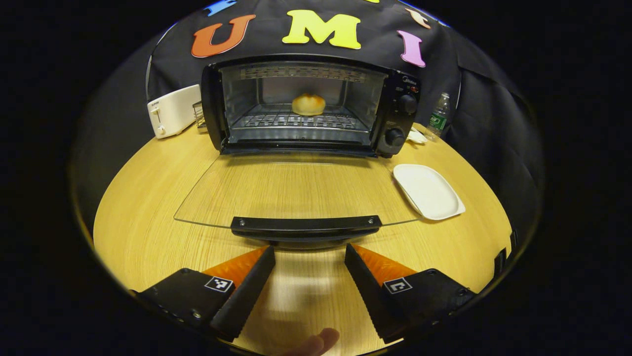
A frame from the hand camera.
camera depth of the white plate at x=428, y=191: 21.2cm.
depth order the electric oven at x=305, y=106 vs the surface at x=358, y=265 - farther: The electric oven at x=305, y=106.
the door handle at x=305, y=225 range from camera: 12.8cm.
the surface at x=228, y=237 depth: 14.5cm.
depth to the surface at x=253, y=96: 30.9cm.
